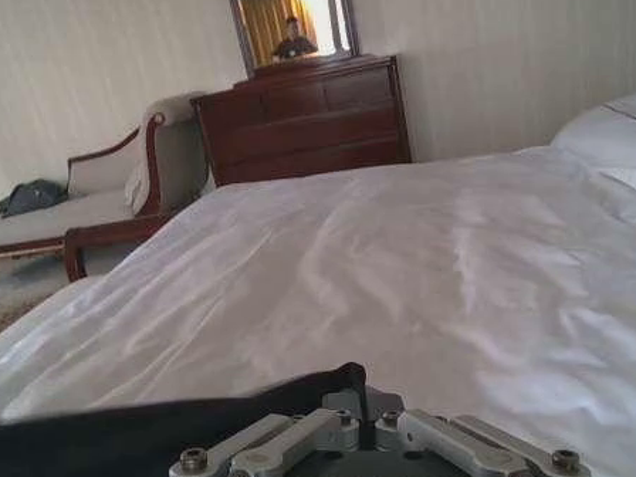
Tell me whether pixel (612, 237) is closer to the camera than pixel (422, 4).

Yes.

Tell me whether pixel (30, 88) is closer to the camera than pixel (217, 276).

No.

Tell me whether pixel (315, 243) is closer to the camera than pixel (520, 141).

Yes.

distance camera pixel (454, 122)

About 10.7 feet.

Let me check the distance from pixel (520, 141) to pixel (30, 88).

About 10.0 feet.

